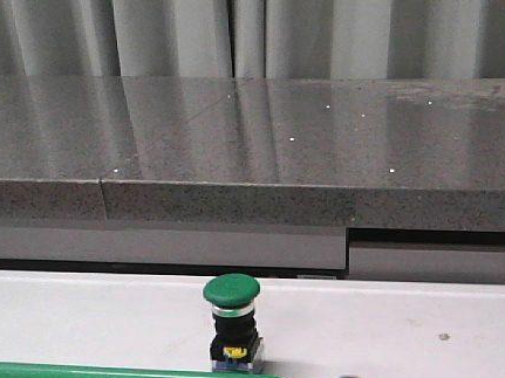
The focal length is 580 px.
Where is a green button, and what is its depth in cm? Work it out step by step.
Pixel: (234, 289)
Edge pixels: (203, 290), (259, 290)
Size in pixels = 259 − 203 = 56 px
Real size ≈ 3.7 cm
Depth = focal length × real size / size in pixels = 580 × 3.7 / 56 = 38.3 cm
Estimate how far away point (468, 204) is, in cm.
50.3
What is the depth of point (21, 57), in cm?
105.3
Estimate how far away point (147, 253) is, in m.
0.571
